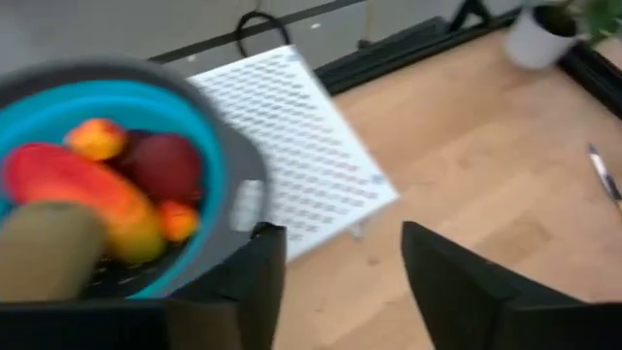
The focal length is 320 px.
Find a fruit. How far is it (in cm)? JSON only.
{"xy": [49, 173], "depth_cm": 20.8}
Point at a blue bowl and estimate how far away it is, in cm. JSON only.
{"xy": [59, 93], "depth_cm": 23.4}
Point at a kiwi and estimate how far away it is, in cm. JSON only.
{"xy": [52, 232], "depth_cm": 16.1}
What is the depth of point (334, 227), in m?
0.269
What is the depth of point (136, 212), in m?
0.210
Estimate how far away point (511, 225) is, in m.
0.439
